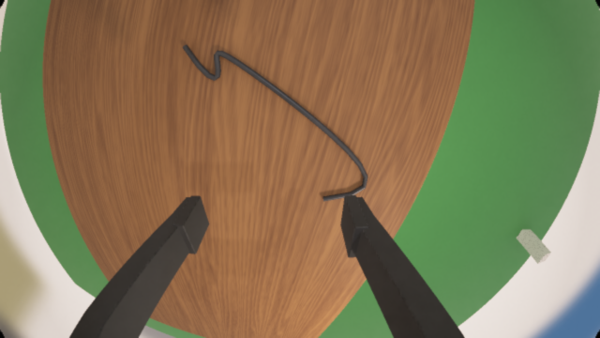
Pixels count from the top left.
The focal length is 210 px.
Q: In this picture, how far from the camera is point (232, 47)?
[A] 56 mm
[B] 150 mm
[C] 92 mm
A: B
Q: I want the one farther from the camera, point (273, 269) or point (272, 115).
[A] point (273, 269)
[B] point (272, 115)
A: A
Q: i need the depth for point (323, 26)
[A] 249 mm
[B] 144 mm
[C] 430 mm
[D] 83 mm
A: B
Q: how far away is point (86, 138) from the camera in this shot
[A] 265 mm
[B] 119 mm
[C] 178 mm
[D] 396 mm
A: C
Q: 300 mm — is point (332, 145) closer than that to the camera?
[A] No
[B] Yes
A: B
